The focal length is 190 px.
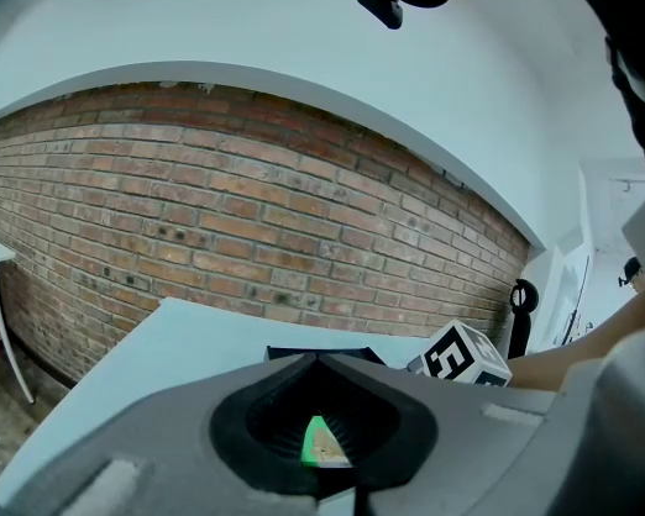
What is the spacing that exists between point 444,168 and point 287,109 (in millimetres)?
557

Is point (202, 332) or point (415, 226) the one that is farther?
point (415, 226)

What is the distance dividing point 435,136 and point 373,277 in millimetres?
482

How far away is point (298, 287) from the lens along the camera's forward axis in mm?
556

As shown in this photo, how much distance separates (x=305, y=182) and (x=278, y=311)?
0.398 metres

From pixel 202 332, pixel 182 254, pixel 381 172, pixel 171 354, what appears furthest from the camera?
pixel 381 172

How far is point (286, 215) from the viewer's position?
51.8 centimetres

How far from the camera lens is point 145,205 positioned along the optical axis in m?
0.409

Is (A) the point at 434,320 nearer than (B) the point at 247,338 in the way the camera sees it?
No

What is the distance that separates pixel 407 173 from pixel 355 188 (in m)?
0.212

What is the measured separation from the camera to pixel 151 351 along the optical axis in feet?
0.852

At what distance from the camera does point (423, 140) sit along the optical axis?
0.468 metres

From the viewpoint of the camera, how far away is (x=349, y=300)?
23.87 inches

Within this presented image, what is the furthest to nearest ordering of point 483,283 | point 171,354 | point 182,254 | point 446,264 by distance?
point 483,283 > point 446,264 > point 182,254 > point 171,354

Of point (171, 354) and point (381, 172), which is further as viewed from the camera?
point (381, 172)

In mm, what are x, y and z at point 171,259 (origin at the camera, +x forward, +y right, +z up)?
(450, -442, -2)

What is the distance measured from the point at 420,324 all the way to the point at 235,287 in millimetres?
724

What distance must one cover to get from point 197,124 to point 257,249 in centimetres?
42.6

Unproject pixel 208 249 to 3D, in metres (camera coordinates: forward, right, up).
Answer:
(0.476, -0.324, 0.025)

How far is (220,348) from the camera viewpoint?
1.164ft

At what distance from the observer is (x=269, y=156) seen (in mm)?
482

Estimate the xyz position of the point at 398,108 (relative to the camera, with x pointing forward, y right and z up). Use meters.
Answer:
(0.413, 0.210, 0.408)

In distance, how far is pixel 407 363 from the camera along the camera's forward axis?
0.506m
